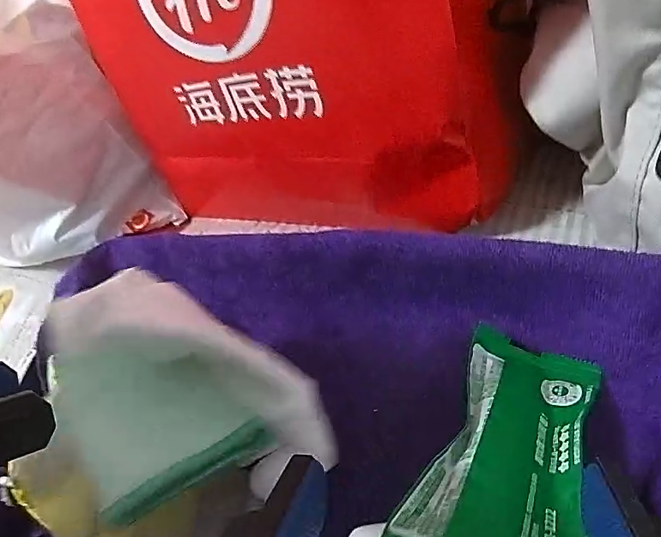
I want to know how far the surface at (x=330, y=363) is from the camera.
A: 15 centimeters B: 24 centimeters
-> B
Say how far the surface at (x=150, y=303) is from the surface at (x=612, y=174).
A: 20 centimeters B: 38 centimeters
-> A
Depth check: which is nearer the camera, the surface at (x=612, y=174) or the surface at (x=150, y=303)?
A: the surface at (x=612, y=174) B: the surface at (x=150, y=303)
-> B
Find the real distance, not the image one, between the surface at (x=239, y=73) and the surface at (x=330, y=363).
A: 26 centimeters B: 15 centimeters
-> B
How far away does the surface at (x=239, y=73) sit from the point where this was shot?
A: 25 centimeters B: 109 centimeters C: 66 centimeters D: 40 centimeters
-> A
